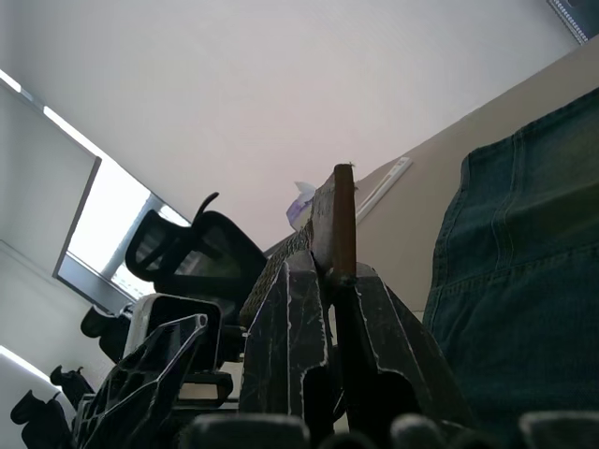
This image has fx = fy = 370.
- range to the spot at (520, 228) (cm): 31.8
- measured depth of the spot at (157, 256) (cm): 115.4
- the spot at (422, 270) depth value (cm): 40.0
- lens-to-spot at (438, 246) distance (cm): 39.2
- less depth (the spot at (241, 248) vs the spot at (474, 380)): spot at (474, 380)
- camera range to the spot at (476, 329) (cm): 28.0
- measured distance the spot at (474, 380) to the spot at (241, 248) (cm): 82.4
